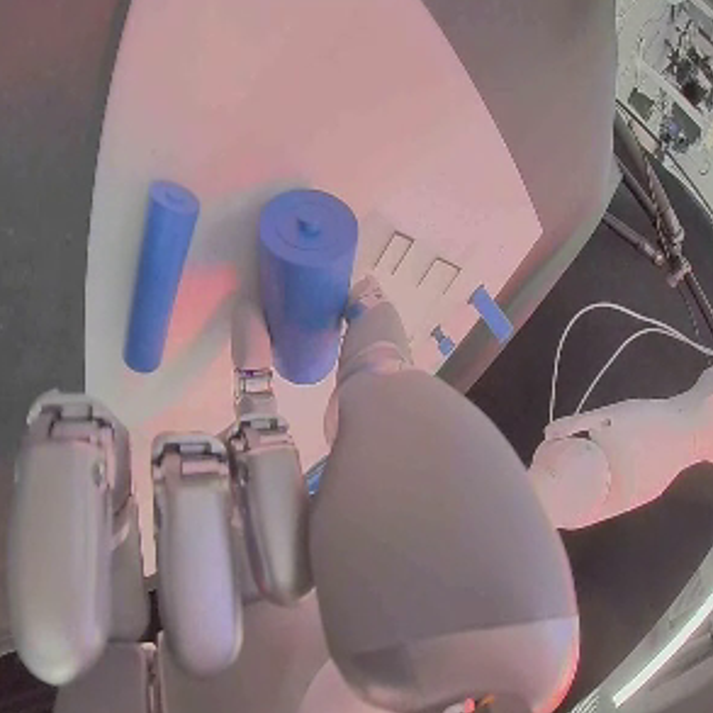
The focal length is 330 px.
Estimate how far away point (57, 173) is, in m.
0.061
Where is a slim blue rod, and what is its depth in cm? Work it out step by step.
Pixel: (159, 271)
Edge pixels: (139, 372), (177, 185)
Apparent size = sqrt((177 - 139)**2 + (372 - 185)**2) = 191 px
Real size ~ 5.0 cm
Distance from the camera = focal length * real size / apparent size = 330 * 5.0 / 191 = 8.6 cm
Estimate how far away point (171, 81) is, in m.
0.062
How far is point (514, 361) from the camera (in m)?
0.723
